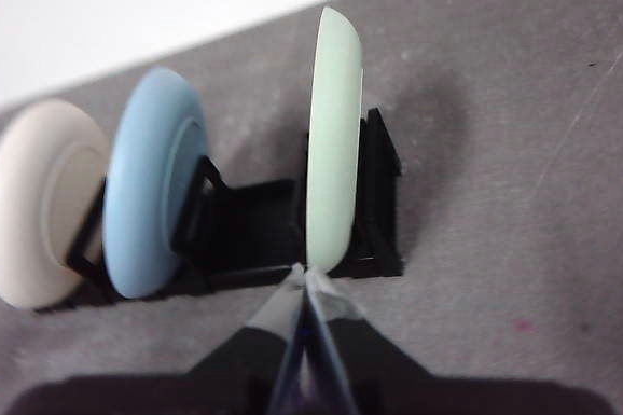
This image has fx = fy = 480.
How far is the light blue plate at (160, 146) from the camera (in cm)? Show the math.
Actual size ~ 18.8 cm
Edges: (125, 297), (177, 74)
Size in pixels = sqrt((177 - 125)**2 + (297 - 74)**2) = 229 px
Depth = focal length * actual size / size in pixels = 480 * 18.8 / 229 = 39.4 cm
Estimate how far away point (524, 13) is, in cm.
53.7
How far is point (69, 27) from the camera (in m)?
0.845
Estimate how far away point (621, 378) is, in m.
0.296
